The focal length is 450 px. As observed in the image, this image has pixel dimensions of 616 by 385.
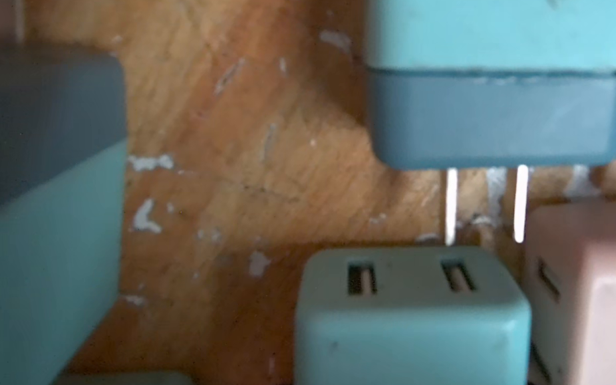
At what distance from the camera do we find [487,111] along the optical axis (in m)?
0.060

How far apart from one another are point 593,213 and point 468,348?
37mm

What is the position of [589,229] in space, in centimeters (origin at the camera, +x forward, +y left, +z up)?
(7.4, -5.2, -0.6)

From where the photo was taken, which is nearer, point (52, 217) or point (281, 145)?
point (52, 217)

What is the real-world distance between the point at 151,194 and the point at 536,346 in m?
0.081

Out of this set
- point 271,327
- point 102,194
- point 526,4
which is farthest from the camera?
point 271,327

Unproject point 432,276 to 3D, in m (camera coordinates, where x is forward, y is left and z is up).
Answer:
(0.078, -0.022, -0.014)

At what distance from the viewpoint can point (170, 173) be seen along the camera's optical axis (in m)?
0.093

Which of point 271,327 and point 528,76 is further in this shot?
point 271,327

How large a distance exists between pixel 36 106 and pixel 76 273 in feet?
0.087

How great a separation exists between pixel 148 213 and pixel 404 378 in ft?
0.186

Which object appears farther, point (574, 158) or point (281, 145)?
point (281, 145)

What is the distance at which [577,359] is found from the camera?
7.3 cm

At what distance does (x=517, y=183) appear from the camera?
8.3cm

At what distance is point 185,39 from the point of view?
8.6cm

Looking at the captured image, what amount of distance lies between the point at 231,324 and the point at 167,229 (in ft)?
0.076

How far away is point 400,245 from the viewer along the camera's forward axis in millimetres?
95

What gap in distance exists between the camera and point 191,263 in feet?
0.323

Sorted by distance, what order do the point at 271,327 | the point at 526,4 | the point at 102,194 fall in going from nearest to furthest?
the point at 526,4
the point at 102,194
the point at 271,327

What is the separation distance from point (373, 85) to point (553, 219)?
0.047 m

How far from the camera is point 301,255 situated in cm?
9.7

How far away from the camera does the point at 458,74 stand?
0.059 metres

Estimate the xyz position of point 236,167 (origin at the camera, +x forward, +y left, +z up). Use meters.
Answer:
(0.092, 0.013, 0.005)
